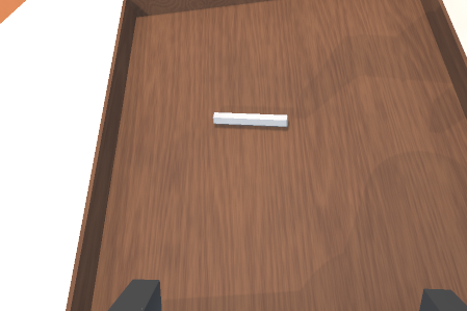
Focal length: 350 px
[INFO] remaining TCP advance to the driver bit: 15.9 cm.
[INFO] Wrist camera up/down from the tool axis toward the driver bit: Up.
[INFO] the tray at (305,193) left-right relation to gripper: Right.
[INFO] lateral correction for the driver bit: Left 1.8 cm.
[INFO] forward reach from fingertips to the tray: 12.2 cm.
[INFO] the spot at (18,270) approach depth from the jaw tips: 10.3 cm.
[INFO] L/R of the spot at (18,270) w.r.t. gripper: Left.
[INFO] the spot at (182,218) lateral offset relative to the gripper: Left 6.2 cm.
